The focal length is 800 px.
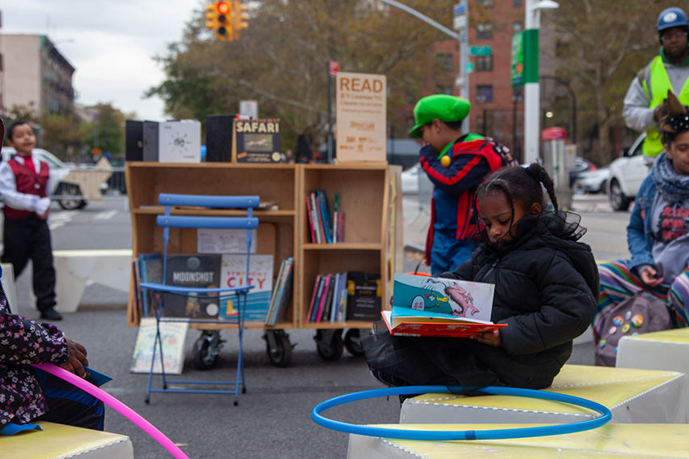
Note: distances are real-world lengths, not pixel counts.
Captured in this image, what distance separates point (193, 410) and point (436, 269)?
1725mm

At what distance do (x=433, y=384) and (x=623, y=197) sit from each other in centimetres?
1972

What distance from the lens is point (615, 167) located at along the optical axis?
21.6 meters

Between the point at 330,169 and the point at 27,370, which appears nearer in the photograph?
the point at 27,370

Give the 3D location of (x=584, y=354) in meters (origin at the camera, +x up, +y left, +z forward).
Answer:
(-0.97, -1.86, 6.27)

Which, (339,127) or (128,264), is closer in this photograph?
(339,127)

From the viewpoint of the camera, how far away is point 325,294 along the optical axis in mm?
5967

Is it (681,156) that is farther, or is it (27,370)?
(681,156)

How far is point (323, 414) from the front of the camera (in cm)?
485

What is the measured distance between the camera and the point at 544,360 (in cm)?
305

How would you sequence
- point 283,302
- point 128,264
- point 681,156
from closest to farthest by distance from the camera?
point 681,156
point 283,302
point 128,264

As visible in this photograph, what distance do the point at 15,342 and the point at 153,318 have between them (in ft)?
11.1

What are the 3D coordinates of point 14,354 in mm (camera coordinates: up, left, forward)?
(-393, 1035, 2464)

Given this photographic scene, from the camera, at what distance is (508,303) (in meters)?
3.09

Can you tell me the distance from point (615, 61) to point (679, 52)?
38692 mm

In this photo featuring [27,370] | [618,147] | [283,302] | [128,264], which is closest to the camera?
[27,370]

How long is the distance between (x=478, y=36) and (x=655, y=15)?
60.8 ft

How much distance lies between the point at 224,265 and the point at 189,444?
1968mm

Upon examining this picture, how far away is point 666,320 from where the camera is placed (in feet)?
15.4

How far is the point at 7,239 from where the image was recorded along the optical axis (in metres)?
7.61

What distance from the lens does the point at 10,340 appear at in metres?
2.43

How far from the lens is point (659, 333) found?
407cm

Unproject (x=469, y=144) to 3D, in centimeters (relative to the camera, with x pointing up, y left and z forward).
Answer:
(51, -75, 482)
